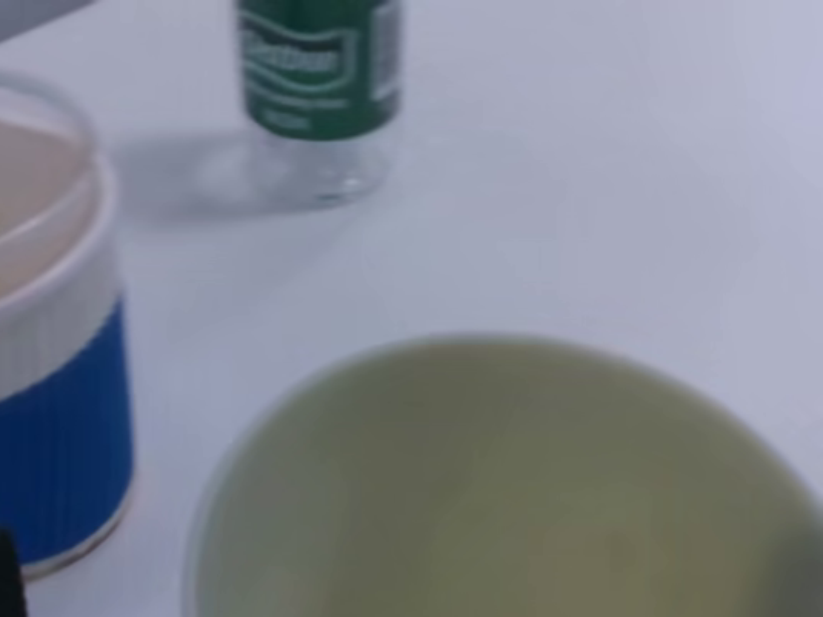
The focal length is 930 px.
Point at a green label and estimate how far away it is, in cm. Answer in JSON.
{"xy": [319, 57], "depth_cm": 35.4}
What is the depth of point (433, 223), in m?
0.384
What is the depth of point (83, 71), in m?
0.462
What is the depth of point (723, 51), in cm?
46.1
